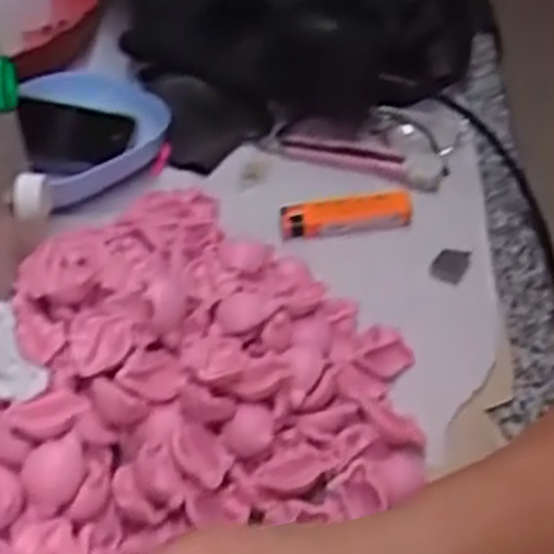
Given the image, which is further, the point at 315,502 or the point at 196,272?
the point at 196,272

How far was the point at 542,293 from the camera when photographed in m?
0.550

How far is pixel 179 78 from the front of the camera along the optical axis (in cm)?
68.9

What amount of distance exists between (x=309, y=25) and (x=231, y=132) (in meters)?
0.115

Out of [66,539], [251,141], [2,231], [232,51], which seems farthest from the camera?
[232,51]

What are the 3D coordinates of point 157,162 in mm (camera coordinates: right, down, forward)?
(-81, -78, 645)

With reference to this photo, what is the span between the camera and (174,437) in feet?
1.415

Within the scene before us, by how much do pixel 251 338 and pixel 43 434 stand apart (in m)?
0.112

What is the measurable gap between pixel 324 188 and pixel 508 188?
4.64 inches

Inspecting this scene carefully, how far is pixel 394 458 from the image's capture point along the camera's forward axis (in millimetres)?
456

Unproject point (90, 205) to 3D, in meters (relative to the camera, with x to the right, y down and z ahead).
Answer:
(-0.121, -0.047, 0.609)

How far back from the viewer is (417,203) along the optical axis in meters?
0.599

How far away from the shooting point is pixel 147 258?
0.505 metres

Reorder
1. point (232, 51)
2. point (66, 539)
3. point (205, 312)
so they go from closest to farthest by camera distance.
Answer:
point (66, 539), point (205, 312), point (232, 51)

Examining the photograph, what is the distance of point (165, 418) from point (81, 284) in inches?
3.38

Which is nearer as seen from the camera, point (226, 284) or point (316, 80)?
point (226, 284)

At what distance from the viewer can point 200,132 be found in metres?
0.658

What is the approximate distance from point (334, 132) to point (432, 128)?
65 mm

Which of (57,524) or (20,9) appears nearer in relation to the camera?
(57,524)

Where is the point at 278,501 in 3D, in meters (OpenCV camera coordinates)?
(0.001, 0.103, 0.428)

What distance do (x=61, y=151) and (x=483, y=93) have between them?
304 mm

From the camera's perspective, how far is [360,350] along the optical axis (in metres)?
0.498

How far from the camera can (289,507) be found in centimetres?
42.5
